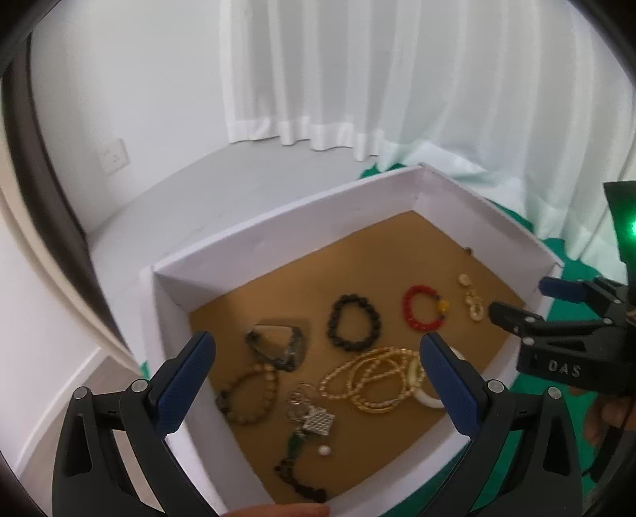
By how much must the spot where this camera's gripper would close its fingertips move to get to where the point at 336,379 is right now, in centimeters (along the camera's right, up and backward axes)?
(2.6, -9.5, -11.3)

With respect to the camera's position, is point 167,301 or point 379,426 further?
point 167,301

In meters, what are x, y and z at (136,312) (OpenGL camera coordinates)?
(-0.305, -0.089, -0.334)

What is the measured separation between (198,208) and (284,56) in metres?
0.482

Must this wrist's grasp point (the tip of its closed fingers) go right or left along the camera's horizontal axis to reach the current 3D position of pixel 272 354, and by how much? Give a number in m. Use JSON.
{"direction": "left", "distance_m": 0.048}

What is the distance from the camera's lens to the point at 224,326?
296 mm

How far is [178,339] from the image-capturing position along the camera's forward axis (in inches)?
8.91

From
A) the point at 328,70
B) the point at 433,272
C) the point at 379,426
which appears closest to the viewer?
the point at 379,426

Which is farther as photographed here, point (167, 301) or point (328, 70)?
point (328, 70)

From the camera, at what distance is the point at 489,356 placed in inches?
9.14

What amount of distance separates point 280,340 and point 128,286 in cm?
34.2

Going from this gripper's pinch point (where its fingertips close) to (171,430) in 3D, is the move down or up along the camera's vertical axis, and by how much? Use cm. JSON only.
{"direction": "down", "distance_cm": 2.4}

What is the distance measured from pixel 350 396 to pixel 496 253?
303mm

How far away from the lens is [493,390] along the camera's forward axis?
0.057 meters

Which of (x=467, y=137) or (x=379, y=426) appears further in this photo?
(x=467, y=137)

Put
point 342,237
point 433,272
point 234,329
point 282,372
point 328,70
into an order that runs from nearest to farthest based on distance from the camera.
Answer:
point 282,372 → point 234,329 → point 433,272 → point 342,237 → point 328,70

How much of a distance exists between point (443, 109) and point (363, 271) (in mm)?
435

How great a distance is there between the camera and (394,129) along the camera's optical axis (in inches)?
18.71

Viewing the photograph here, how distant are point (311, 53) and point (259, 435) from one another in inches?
30.45

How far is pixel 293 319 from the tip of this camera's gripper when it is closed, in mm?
175

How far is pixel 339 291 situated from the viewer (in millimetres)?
324

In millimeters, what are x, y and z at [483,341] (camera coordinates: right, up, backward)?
(222, -104, -247)

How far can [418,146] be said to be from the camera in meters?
0.509

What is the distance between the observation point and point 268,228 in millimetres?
302

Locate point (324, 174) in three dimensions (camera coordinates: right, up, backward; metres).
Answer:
(0.028, 0.215, -0.577)

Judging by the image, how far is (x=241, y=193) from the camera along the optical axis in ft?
1.797

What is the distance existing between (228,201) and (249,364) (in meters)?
0.396
